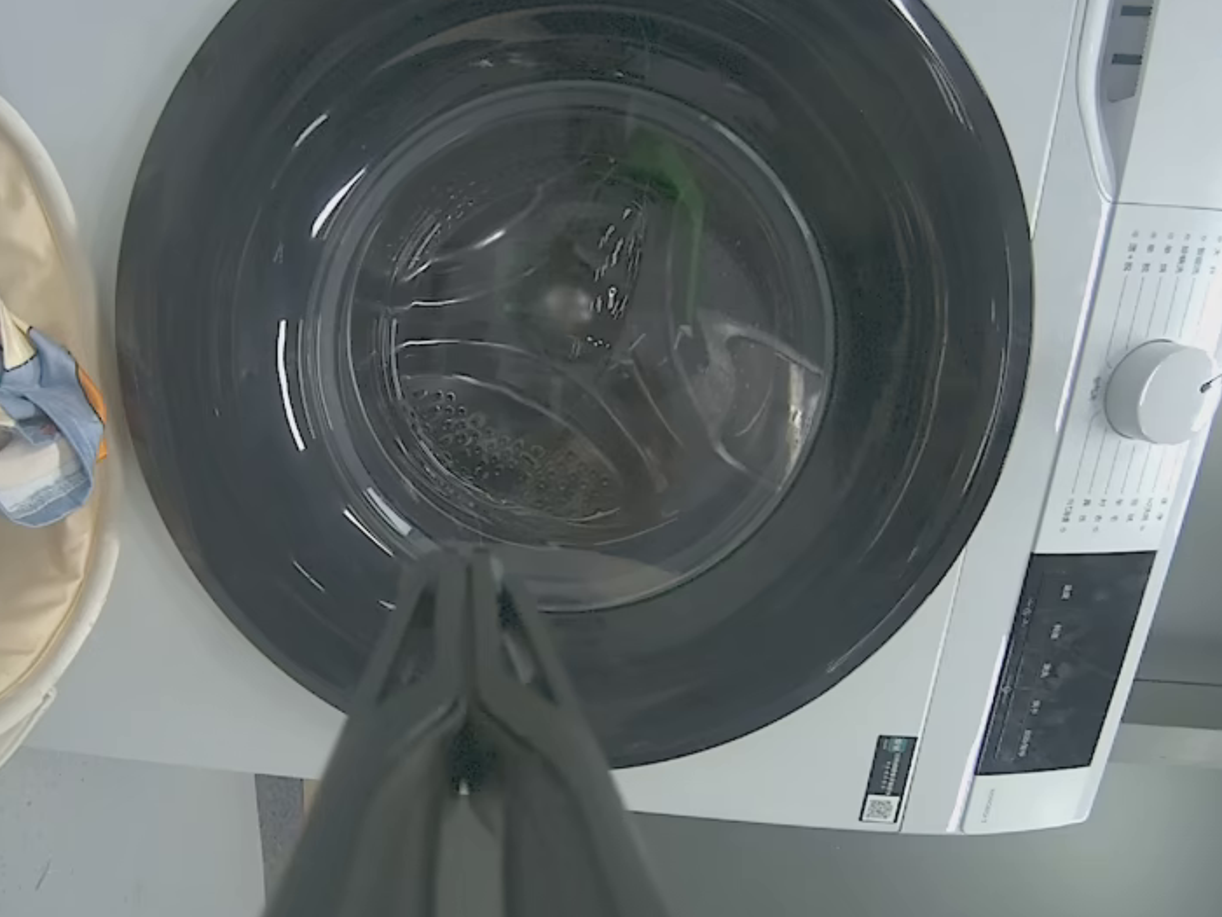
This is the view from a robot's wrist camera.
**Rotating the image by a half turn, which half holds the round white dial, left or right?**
Left.

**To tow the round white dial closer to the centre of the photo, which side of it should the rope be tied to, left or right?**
Left.

